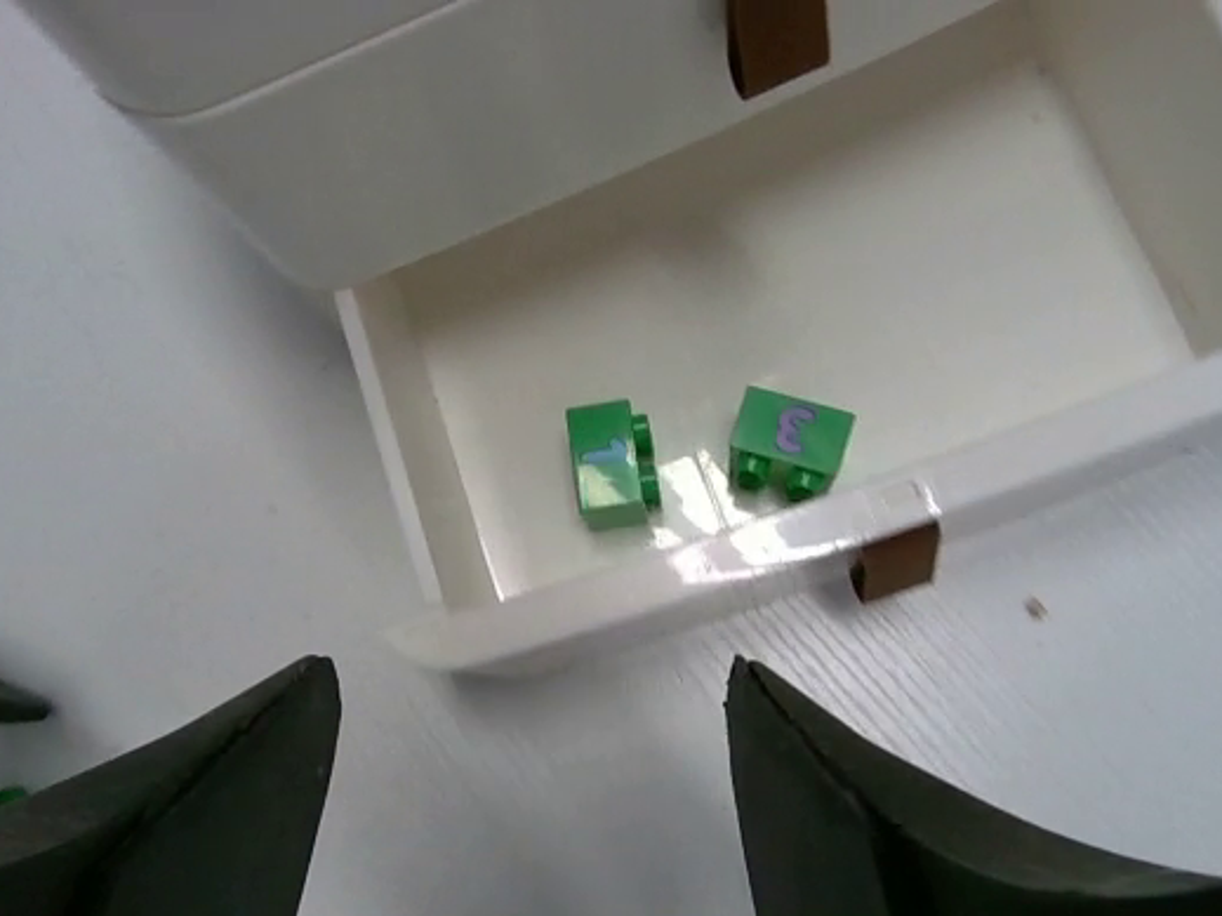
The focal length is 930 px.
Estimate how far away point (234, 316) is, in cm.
34.0
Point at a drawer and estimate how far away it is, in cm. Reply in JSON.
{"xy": [1027, 246], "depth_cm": 29.5}
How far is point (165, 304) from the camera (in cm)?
34.5
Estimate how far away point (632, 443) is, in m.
0.271
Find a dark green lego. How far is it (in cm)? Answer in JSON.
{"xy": [792, 436], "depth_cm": 26.5}
